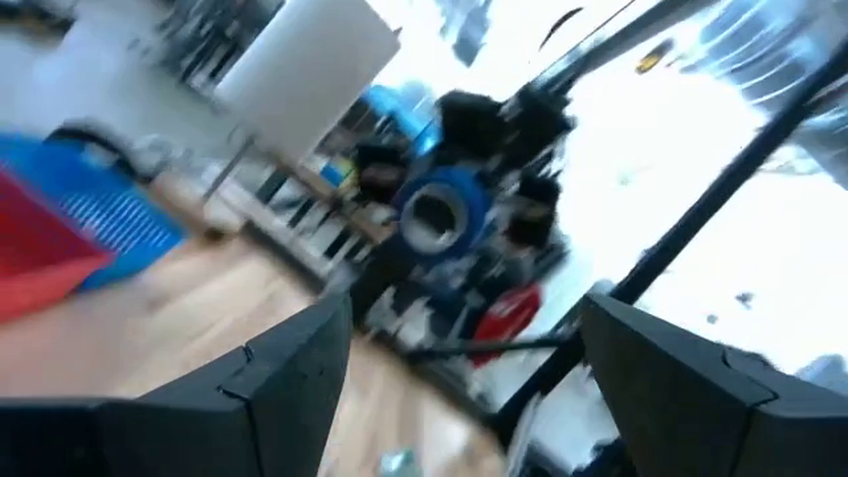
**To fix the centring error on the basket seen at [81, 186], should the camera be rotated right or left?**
Left

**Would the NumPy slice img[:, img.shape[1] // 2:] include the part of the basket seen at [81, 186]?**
No

